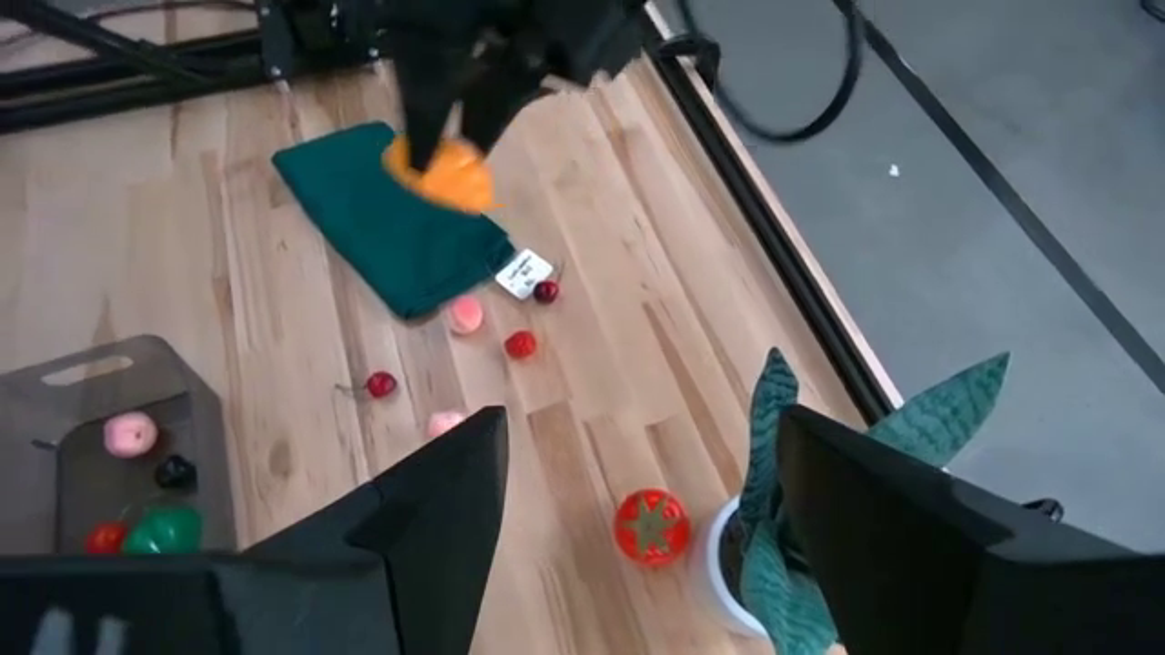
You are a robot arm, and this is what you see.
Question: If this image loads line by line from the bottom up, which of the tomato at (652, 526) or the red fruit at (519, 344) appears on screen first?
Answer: The tomato

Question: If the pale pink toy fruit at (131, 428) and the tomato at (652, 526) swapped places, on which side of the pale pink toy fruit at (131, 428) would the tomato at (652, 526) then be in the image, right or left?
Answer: Left

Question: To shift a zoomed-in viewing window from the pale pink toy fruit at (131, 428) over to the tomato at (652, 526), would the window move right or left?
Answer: Right

